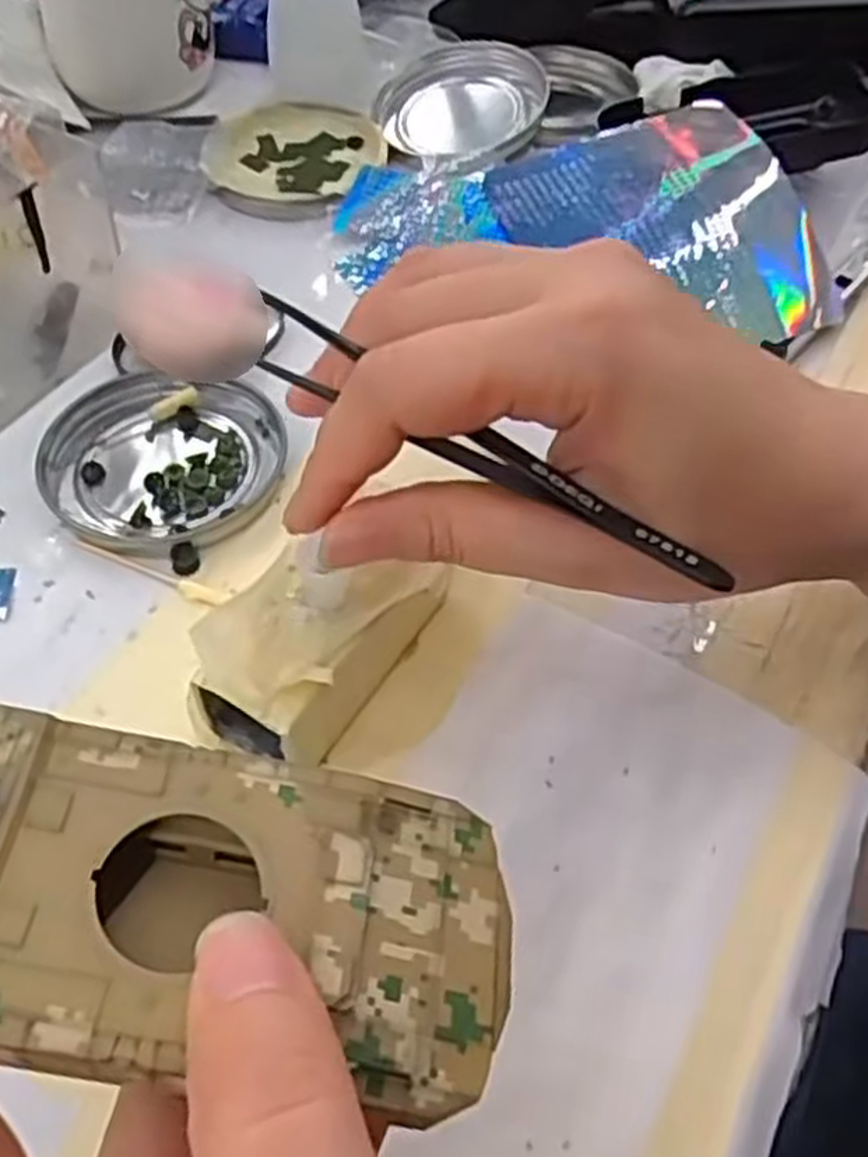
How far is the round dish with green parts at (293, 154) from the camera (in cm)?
44.1
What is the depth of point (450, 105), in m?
0.439
